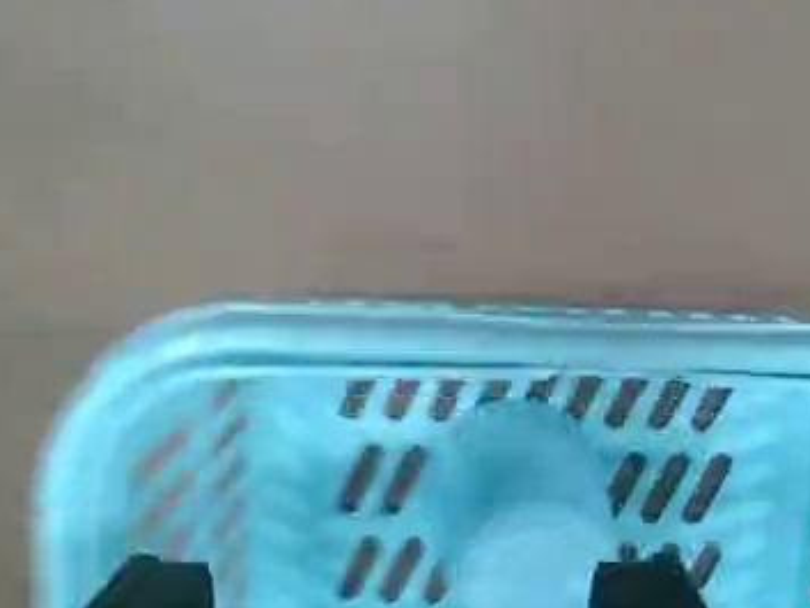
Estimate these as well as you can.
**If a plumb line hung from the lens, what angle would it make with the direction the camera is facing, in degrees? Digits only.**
11

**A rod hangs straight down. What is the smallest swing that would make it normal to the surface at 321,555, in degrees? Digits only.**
1

